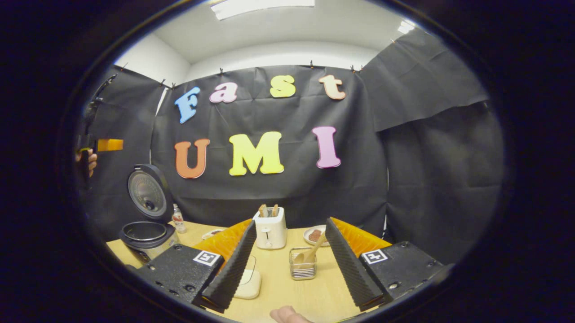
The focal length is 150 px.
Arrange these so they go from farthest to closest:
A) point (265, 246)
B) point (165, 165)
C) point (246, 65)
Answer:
point (246, 65)
point (165, 165)
point (265, 246)

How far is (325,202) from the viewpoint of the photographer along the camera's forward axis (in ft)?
2.924

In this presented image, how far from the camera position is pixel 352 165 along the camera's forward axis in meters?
0.910

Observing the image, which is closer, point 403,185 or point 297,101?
point 403,185

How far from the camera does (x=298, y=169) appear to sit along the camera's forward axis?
2.912 feet

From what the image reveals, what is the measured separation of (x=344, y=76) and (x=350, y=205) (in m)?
1.218

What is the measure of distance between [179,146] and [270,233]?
930 millimetres

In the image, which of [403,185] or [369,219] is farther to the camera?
[369,219]

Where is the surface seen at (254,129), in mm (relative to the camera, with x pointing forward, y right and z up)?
(925, -227, 264)

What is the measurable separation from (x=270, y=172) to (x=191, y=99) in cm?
96.2

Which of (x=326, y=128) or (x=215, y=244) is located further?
(x=326, y=128)

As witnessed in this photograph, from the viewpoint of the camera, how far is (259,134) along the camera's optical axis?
0.924 metres

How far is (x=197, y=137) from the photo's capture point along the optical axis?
0.870 meters

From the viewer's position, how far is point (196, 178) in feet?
2.750

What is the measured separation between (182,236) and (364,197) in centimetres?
117.2

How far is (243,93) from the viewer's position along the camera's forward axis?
0.931 m

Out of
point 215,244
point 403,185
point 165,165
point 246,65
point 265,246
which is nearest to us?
point 215,244

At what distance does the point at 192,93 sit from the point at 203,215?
3.647 ft

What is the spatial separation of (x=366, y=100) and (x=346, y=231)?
117.7 cm

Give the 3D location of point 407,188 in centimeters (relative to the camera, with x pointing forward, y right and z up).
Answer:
(67.5, 76.0, -17.8)

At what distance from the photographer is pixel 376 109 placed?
2.777 feet

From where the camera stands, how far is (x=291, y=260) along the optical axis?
32.4 cm

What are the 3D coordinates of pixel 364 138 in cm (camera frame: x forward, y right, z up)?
(90.9, 54.0, 20.4)
